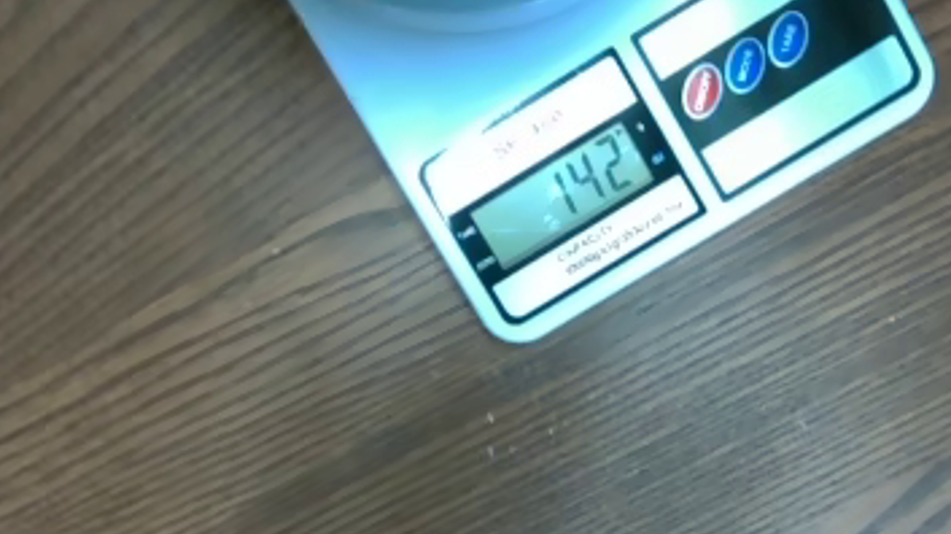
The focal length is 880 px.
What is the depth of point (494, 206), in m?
0.26
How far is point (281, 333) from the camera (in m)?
0.28
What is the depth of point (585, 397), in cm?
27.9
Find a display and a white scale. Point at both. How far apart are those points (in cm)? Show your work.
Display: at (575, 190), depth ~ 25.9 cm
White scale: at (588, 128), depth ~ 25.6 cm
Difference across the image ~ 1.8 cm
Depth difference = 25.9 - 25.6 = 0.3 cm
Straight-line distance = sqrt(difference across the image**2 + depth difference**2) = sqrt(1.8**2 + 0.3**2) = 1.8 cm
